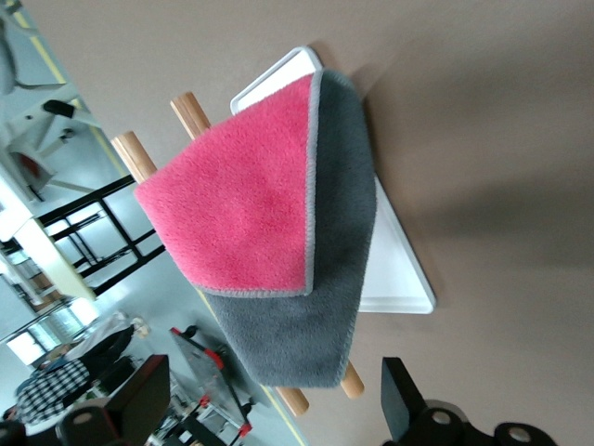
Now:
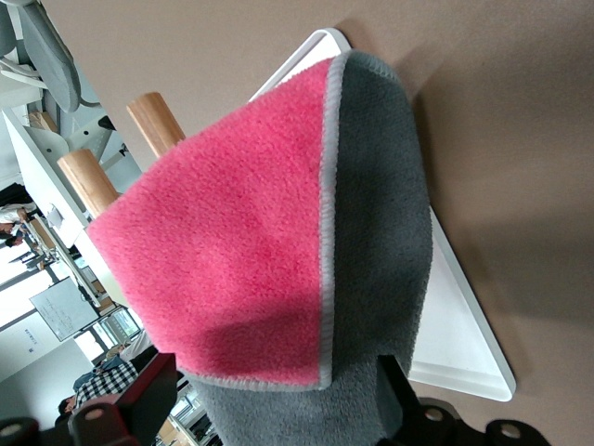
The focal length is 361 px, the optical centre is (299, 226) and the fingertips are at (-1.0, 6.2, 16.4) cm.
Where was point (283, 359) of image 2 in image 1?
[281, 273]
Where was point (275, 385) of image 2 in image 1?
[275, 292]
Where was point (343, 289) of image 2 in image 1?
[318, 228]
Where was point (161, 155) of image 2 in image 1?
[198, 135]
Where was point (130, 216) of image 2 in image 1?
[175, 177]
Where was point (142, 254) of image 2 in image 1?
[181, 205]
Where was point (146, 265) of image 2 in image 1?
[183, 213]
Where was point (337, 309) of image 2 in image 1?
[316, 240]
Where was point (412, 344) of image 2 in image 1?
[364, 267]
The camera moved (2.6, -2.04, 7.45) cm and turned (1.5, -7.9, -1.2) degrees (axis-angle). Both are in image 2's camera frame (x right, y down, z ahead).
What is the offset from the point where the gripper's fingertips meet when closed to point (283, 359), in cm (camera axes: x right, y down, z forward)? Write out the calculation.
Same point in image 1: (281, 273)
Lens distortion: small
Without the rotation = (281, 273) rotated by (-1.5, 7.9, 1.2) degrees = (330, 283)
Disparity in y = 283 - 359 = -76 px
Pixels from centre = 283 - 226 = 57 px
Depth = (focal length * move down - pixels from centre * move ahead) / disparity = (361 * (-2.04) - 57 * 7.45) / (-76) = (-736.44 - 424.65) / (-76) = -1161.09 / (-76) = 15.3 cm
Right of the camera = (x - centre x) * depth / focal length = (283 - 299) * 15.3 / 361 = -0.7 cm
Down from the camera = (y - centre y) * depth / focal length = (359 - 226) * 15.3 / 361 = 5.6 cm
From the fingertips = (right, down, depth) - fingertips = (-0.7, 5.6, 15.3) - (-1.0, 6.2, 16.4) = (0.3, -0.6, -1.1) cm
Between the fingers? yes
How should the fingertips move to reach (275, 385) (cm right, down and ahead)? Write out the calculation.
Same point in image 1: (275, 292)
Lens distortion: small
Without the rotation = (275, 292) rotated by (-1.5, 7.9, 1.2) degrees = (323, 302)
Disparity in y = 302 - 385 = -83 px
Pixels from centre = 302 - 226 = 76 px
Depth = (focal length * move down - pixels from centre * move ahead) / disparity = (361 * (-2.04) - 76 * 7.45) / (-83) = (-736.44 - 566.2) / (-83) = -1302.64 / (-83) = 15.7 cm
Right of the camera = (x - centre x) * depth / focal length = (275 - 299) * 15.7 / 361 = -1.0 cm
Down from the camera = (y - centre y) * depth / focal length = (385 - 226) * 15.7 / 361 = 6.9 cm
From the fingertips = (right, down, depth) - fingertips = (-1.0, 6.9, 15.7) - (-1.0, 6.2, 16.4) = (0.0, 0.7, -0.7) cm
Between the fingers? yes
